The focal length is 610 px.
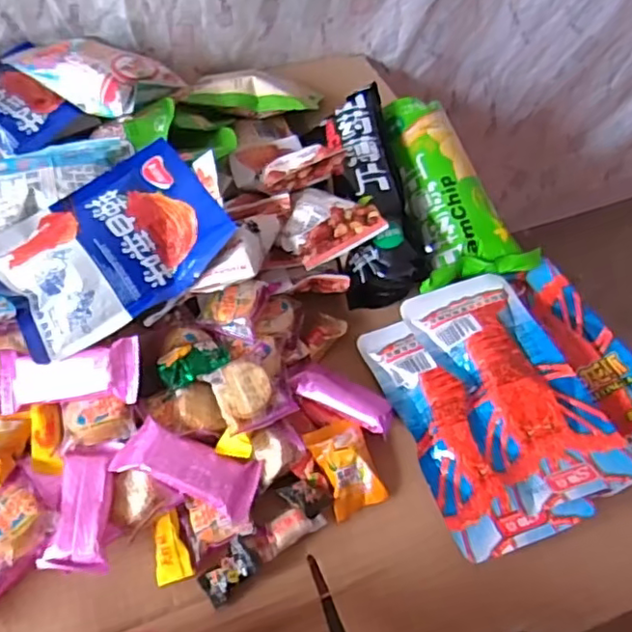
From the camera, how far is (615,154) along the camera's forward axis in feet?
3.688

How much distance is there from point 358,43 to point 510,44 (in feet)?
0.740

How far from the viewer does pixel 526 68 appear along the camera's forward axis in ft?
2.815

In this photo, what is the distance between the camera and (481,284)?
526 mm

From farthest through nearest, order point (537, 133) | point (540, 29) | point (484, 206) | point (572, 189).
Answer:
1. point (572, 189)
2. point (537, 133)
3. point (540, 29)
4. point (484, 206)

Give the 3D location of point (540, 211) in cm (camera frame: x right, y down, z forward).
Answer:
(42.1, -19.5, 115.6)

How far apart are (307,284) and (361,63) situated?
363mm

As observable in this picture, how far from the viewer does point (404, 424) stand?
1.548ft

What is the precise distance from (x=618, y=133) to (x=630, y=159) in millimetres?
138

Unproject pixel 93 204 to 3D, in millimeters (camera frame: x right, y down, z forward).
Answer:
(-169, -85, 458)

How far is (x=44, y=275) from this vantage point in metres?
0.429

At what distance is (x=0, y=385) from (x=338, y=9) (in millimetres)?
527

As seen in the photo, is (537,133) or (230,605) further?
(537,133)

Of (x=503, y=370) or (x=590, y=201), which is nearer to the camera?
(x=503, y=370)

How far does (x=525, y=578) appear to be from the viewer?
1.413 ft

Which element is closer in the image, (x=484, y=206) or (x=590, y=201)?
(x=484, y=206)

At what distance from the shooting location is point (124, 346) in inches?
16.71

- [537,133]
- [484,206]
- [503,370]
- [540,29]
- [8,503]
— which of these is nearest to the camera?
[8,503]

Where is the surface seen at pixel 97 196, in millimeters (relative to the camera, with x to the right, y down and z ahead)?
(-168, -92, 463)

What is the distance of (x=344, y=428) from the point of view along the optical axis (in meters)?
0.457

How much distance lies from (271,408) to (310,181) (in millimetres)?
193

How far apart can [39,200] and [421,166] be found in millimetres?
324

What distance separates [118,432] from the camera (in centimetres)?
41.8
